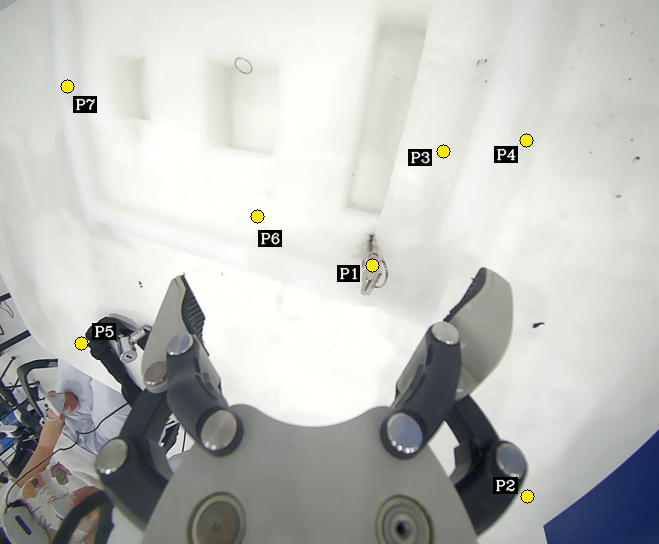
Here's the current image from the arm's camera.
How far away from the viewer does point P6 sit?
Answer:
From the lens, point P6 is about 16.9 cm away.
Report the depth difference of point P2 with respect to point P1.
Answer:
From the viewpoint, point P2 is farther than point P1 by approximately 8.9 cm.
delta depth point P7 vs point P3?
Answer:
Point P7 is more remote from the camera than point P3 by 5.3 cm.
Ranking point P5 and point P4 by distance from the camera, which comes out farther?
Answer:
From the camera's viewpoint, the farther of point P5 and point P4 is point P5.
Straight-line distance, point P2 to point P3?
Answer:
From point P2 to point P3 it is 37.6 cm.
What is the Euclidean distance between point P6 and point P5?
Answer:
Point P6 and point P5 sit about 52.1 cm from each other.
